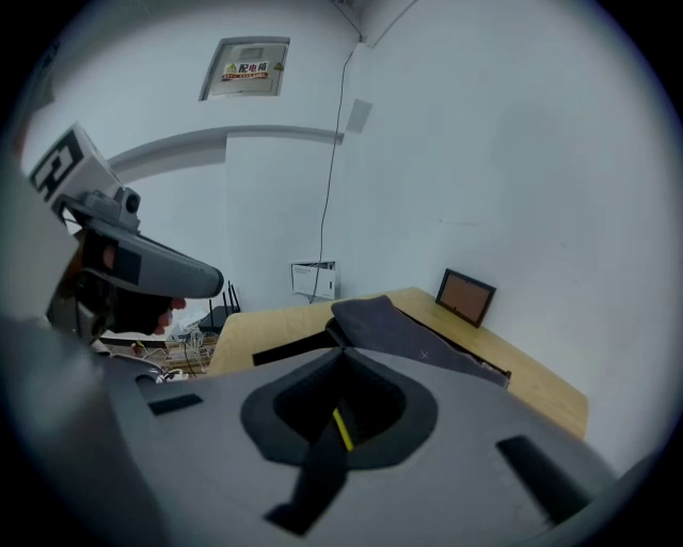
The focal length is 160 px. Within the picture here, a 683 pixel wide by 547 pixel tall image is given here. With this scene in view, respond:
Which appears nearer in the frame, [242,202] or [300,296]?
[242,202]

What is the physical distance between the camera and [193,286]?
0.080m

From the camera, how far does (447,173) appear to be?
1.243ft

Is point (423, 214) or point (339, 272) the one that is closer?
point (423, 214)

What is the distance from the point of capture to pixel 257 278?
91.4cm

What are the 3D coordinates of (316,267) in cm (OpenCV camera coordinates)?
(-15.5, -1.5, 93.5)

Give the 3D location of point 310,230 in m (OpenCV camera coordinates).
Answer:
(-0.195, -0.236, 0.927)

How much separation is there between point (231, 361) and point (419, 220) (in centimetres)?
63.4

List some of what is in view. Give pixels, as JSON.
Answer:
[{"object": "thin yellow strip", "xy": [343, 426]}]

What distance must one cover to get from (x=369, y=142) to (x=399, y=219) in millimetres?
481

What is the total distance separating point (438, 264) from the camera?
0.462m

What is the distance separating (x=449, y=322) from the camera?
1.198ft

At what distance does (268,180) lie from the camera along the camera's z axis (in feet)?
2.492

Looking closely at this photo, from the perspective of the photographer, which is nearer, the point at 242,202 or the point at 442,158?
the point at 442,158

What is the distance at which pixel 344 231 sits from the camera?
0.996m

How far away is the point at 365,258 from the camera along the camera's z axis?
0.875m

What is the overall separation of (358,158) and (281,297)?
981mm

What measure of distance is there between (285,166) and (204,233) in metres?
0.633
